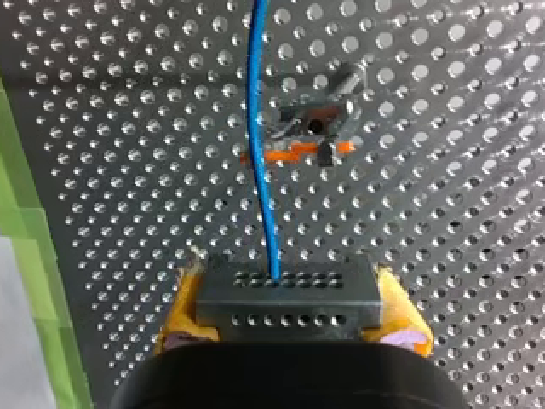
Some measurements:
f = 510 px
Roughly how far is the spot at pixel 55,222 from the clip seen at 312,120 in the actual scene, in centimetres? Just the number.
28.7

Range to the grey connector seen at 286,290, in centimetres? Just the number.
11.5

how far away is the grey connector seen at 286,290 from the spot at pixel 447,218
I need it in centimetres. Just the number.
24.5

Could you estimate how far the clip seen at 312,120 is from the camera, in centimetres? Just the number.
20.8

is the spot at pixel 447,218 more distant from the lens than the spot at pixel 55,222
no

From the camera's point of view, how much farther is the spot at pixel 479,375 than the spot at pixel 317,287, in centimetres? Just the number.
25.4

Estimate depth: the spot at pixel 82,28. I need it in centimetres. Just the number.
34.9

